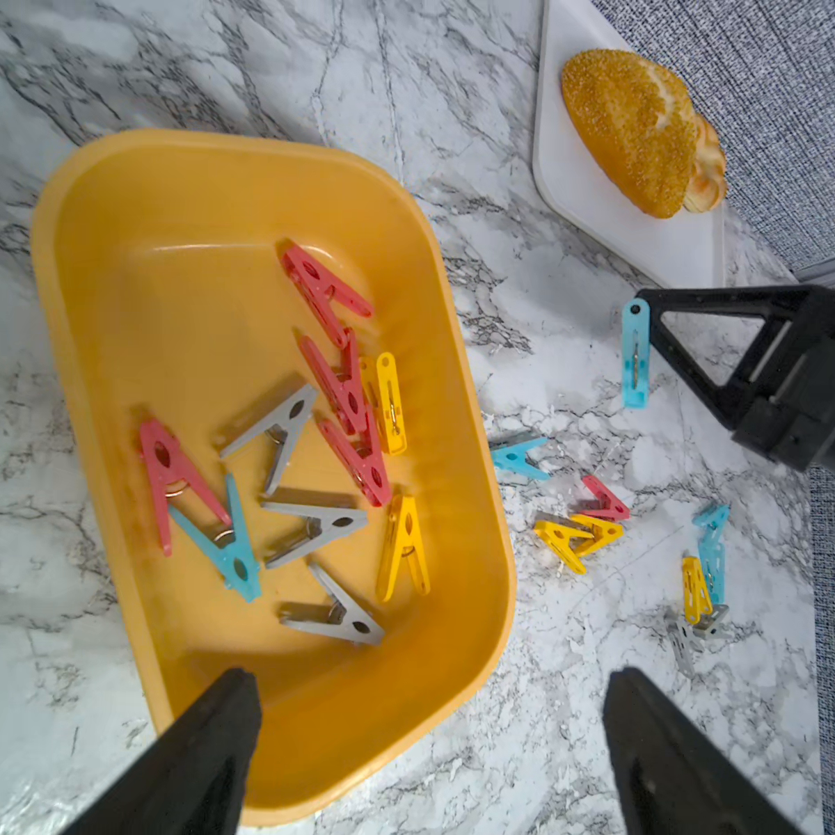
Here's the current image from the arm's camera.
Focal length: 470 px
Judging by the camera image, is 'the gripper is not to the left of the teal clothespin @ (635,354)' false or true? false
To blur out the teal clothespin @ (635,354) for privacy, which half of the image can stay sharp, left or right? left
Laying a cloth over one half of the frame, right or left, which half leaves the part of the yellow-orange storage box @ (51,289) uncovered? right
